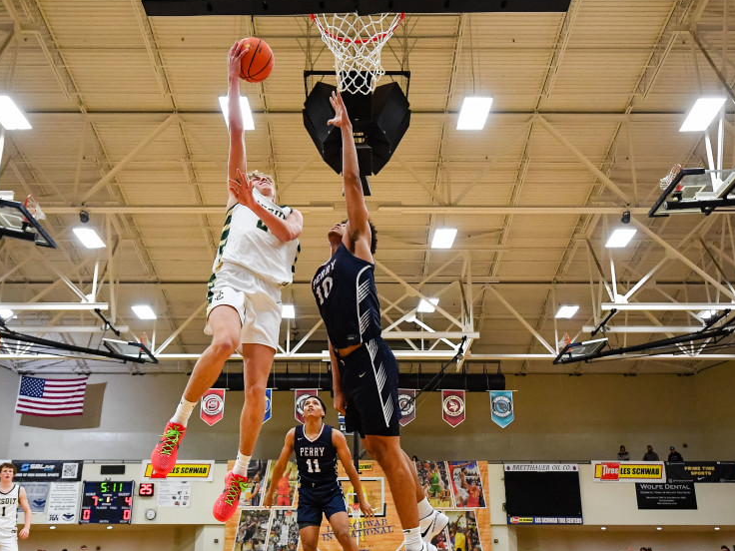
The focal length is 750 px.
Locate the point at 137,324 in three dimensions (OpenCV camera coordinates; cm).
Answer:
(-760, 164, 2467)

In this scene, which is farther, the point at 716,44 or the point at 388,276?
the point at 388,276

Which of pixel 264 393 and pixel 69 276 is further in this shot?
pixel 69 276

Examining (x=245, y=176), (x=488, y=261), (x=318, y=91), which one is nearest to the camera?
(x=245, y=176)

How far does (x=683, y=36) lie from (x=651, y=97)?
1.71 m

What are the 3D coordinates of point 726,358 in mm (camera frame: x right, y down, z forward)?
(9442, 2210, 19911)

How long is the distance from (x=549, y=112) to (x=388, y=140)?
8663 mm

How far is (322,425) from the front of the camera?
6967 mm

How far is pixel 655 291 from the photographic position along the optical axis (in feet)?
75.7

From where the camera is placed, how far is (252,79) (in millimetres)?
4537

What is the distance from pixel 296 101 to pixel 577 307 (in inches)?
441

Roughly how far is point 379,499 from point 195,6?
2036 centimetres

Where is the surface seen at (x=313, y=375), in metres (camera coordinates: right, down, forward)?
(-1.77, 3.26, 24.24)

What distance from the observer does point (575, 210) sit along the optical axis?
14.4m

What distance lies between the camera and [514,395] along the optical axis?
2813cm

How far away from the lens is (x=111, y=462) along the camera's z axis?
23788 millimetres

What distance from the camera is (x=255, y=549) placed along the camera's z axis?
2299 cm

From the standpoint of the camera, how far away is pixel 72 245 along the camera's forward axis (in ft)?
62.5

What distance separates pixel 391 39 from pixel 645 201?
753cm

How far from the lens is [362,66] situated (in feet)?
22.3

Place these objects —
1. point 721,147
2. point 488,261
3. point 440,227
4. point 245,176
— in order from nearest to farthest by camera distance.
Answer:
point 245,176 → point 721,147 → point 440,227 → point 488,261

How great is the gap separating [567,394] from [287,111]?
18082 millimetres

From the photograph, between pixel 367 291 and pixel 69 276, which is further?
pixel 69 276
